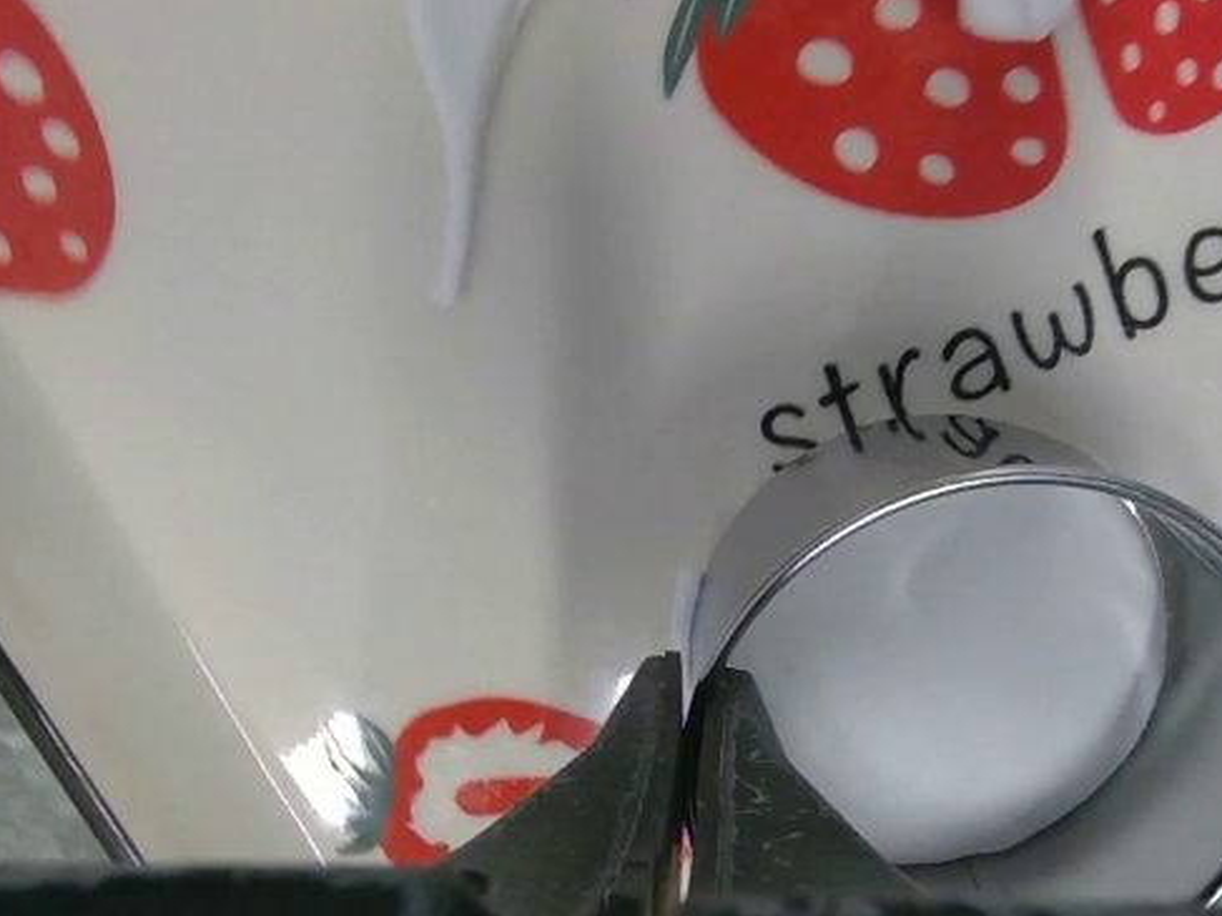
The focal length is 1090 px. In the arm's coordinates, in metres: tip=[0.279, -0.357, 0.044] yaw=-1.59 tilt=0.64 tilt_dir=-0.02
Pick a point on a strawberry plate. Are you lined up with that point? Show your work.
Strawberry plate: at (329, 282)
Where the gripper would land if it went straight down: (715, 642)
Gap right in the image ~ -0.058 m
Gap up in the image ~ 0.054 m
Image right, in the arm's axes = (cos(yaw), sin(yaw)) = (cos(-1.59), sin(-1.59)) = (-0.019, -1.000)
Image up, in the arm's axes = (-sin(yaw), cos(yaw)) = (1.000, -0.019)
Move = gap right * image right + gap up * image up = -0.058 * (-0.019, -1.000) + 0.054 * (1.000, -0.019) = (0.055, 0.057) m
New position = tip + move = (0.279, -0.357) + (0.055, 0.057) = (0.334, -0.300) m
Distance to move = sqrt(0.055**2 + 0.057**2) = 0.079 m
Lined up (within 0.02 m)? 0.079 >= 0.02, so no
